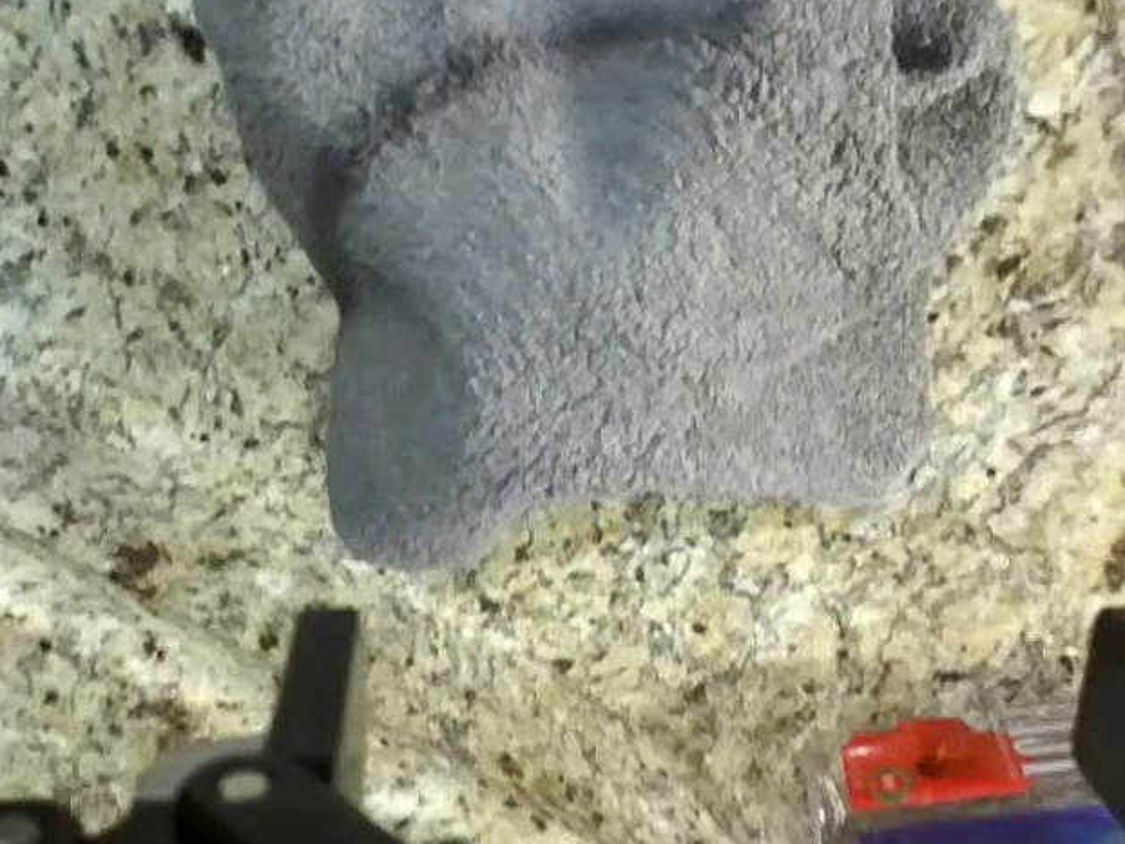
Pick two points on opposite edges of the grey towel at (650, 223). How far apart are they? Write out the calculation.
Real span ≈ 18.5 cm
Opposite edges: (287, 223), (959, 223)
Span in pixels = 959 − 287 = 672 px
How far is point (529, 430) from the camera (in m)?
0.351
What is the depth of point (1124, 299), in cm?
44.6
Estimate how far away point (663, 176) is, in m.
0.325
